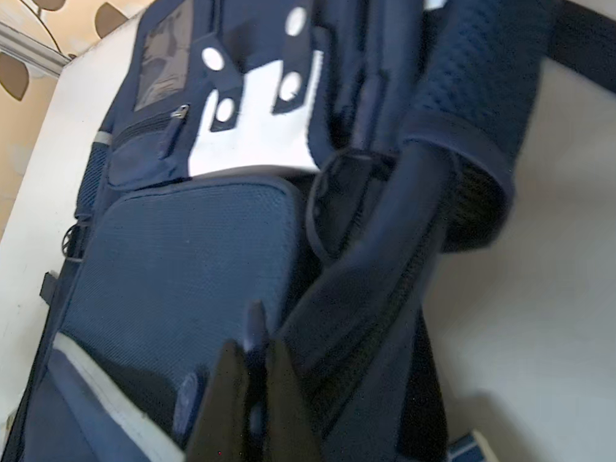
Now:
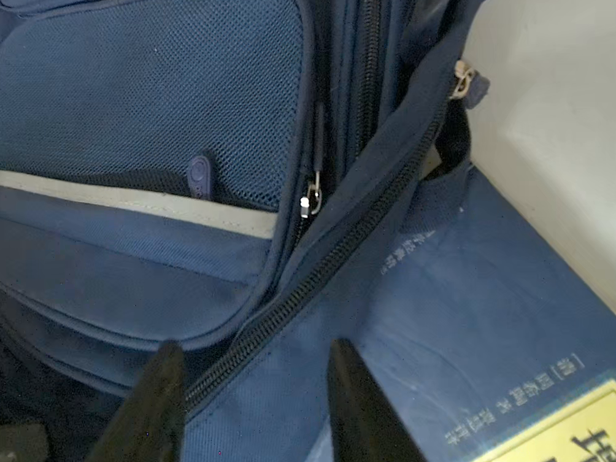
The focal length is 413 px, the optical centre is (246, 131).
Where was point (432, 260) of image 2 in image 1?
out of view
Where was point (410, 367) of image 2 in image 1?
out of view
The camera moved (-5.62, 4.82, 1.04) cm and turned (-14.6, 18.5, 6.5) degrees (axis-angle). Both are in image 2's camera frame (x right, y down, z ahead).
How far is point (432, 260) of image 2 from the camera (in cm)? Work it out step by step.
In image 1: out of view, so can't triangulate
Depth by eye ≈ 17.4 cm
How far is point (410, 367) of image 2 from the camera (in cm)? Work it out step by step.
In image 1: out of view, so can't triangulate
Depth by eye ≈ 17.4 cm
